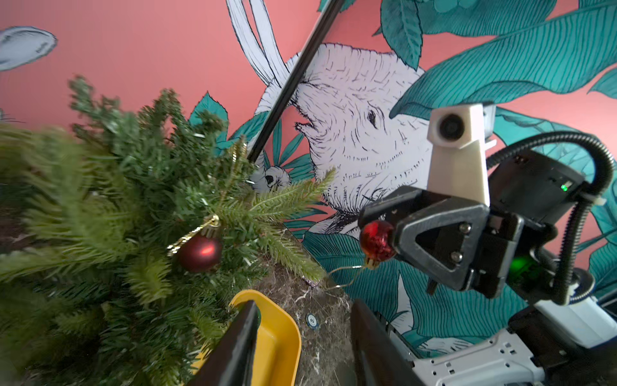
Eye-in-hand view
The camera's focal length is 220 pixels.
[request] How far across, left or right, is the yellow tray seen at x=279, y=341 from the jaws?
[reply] Left: 49 millimeters.
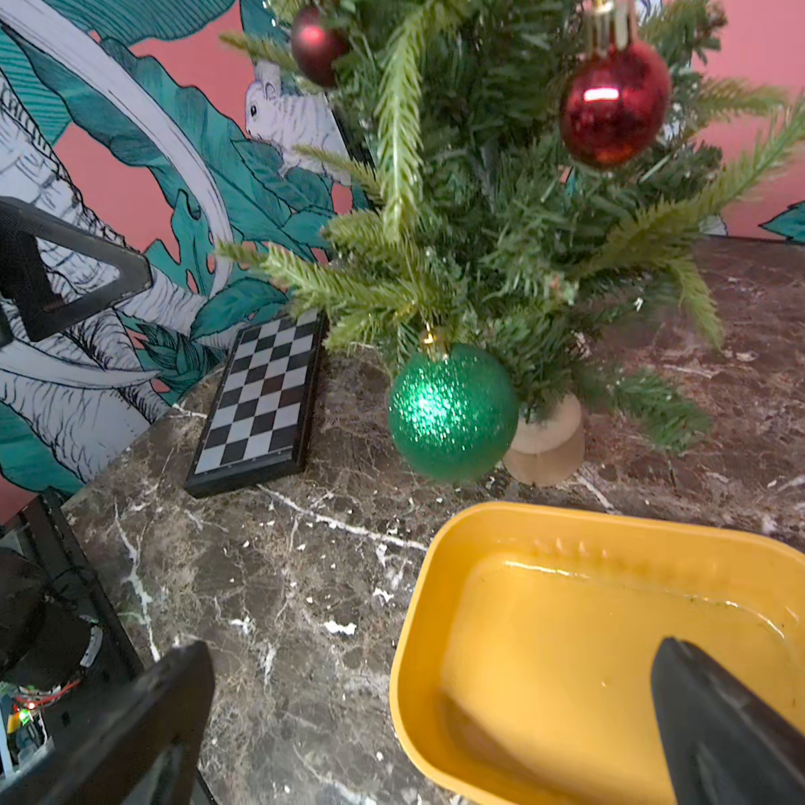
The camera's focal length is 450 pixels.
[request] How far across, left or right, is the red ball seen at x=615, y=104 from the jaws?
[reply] Right: 48 millimeters.
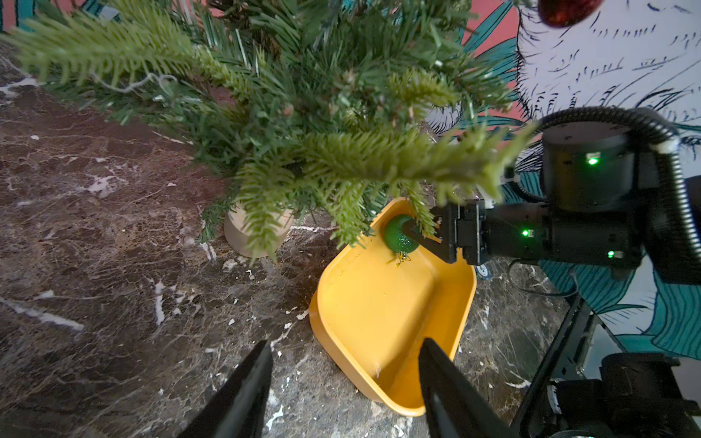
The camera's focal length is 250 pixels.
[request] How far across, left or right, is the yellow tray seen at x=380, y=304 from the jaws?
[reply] Right: 50 millimeters.
